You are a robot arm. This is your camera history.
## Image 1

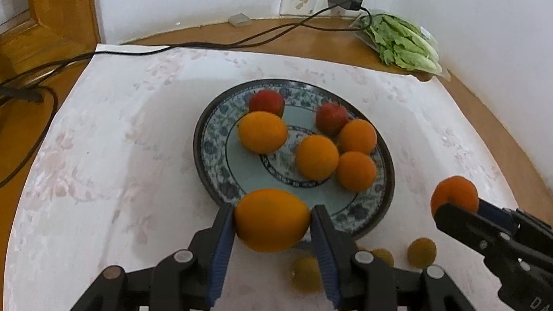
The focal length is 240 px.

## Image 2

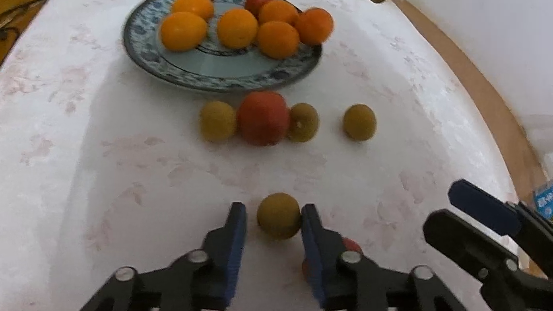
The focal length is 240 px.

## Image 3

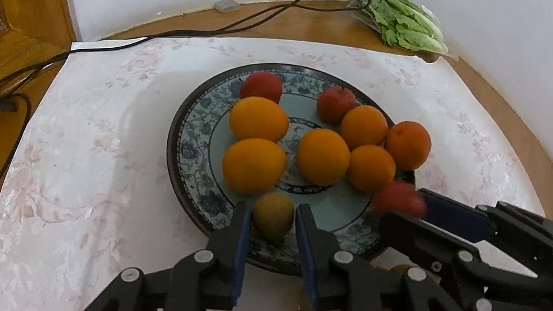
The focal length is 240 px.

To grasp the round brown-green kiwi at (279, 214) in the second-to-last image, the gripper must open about 2cm.
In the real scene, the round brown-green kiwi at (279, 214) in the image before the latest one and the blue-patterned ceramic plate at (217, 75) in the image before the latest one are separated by 11cm, point to point.
